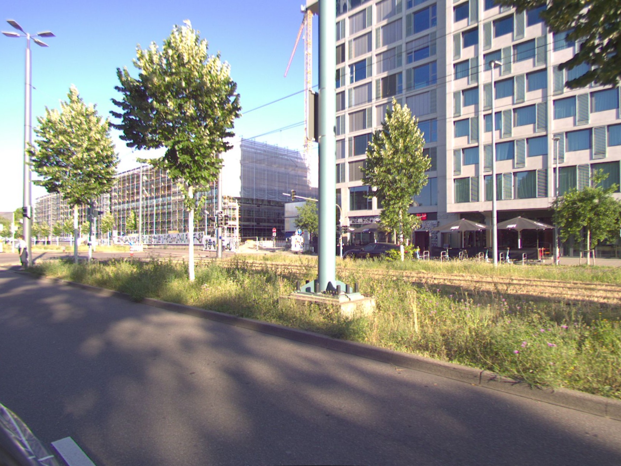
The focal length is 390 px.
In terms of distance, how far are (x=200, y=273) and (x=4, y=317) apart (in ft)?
14.2

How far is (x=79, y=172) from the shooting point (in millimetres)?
16880

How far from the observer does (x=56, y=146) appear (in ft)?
53.6

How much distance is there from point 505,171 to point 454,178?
4787mm

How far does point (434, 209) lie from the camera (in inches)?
1627

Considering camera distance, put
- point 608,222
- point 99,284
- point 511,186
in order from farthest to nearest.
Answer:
point 511,186 → point 608,222 → point 99,284

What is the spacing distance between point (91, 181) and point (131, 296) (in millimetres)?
10132

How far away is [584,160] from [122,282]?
3432 cm

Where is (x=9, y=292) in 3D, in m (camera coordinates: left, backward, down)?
(8.93, -11.76, 1.72)

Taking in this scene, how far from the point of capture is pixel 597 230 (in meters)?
24.2

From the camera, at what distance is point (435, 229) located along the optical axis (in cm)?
3586

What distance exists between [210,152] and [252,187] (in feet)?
233

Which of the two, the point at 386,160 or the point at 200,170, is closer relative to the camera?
the point at 200,170

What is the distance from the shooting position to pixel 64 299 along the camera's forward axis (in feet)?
32.6

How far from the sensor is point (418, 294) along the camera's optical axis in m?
7.90

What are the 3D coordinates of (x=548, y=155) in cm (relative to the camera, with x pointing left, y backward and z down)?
(-2013, -3218, -638)

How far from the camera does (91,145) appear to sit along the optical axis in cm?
1772

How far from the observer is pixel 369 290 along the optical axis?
8326mm

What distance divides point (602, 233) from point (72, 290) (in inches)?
1143

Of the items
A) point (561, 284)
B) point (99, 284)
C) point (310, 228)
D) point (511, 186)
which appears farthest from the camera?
point (310, 228)

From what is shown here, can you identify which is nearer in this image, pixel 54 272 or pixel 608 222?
pixel 54 272

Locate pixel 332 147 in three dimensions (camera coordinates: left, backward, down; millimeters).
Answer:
(-394, -6919, -1481)

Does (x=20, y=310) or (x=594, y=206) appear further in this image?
(x=594, y=206)
